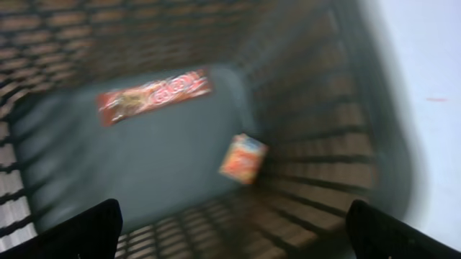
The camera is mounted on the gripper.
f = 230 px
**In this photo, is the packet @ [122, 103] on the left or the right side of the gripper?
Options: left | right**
left

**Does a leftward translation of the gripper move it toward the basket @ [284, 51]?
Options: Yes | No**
No

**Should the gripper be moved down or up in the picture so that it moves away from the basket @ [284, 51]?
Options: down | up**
down

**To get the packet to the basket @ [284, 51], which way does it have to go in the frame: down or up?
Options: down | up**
up

